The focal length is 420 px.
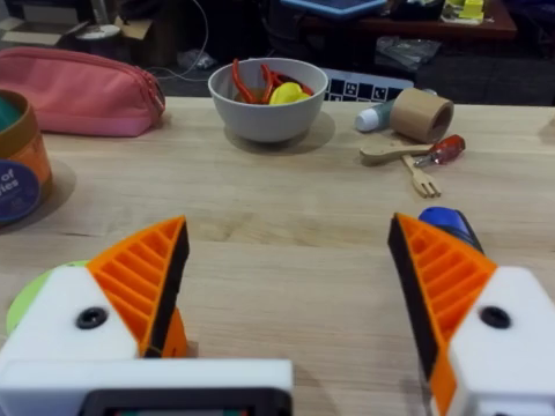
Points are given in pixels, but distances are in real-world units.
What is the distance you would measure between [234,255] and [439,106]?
1.002 feet

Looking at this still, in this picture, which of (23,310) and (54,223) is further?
(54,223)

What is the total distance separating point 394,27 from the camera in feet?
4.210

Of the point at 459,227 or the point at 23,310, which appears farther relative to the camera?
the point at 459,227

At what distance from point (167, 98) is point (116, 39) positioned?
2.607 m

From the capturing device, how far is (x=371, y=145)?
1.774 ft

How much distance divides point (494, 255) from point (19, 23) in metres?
3.583

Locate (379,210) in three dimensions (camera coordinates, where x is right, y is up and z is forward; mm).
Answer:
(107, -3, 440)

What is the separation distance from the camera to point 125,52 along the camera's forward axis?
9.886 ft

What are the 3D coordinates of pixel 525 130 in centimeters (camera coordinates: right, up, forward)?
(33.4, 10.5, 56.2)

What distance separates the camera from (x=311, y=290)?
36.1cm

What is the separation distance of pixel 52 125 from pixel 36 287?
0.999ft

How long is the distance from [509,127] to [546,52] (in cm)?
298.6

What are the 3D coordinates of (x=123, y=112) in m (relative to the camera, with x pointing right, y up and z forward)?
(-0.200, 0.124, 0.551)

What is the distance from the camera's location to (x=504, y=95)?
2538mm

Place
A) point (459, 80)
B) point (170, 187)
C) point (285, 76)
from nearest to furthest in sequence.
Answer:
point (170, 187), point (285, 76), point (459, 80)

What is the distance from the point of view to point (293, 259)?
39.0 cm

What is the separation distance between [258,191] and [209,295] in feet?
0.488

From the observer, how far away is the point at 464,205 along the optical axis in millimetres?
444

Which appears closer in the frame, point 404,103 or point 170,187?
point 170,187

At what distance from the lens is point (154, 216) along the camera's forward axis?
0.440 meters

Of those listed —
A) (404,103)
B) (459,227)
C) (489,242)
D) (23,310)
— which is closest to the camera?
(23,310)

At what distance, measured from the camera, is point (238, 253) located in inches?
15.63
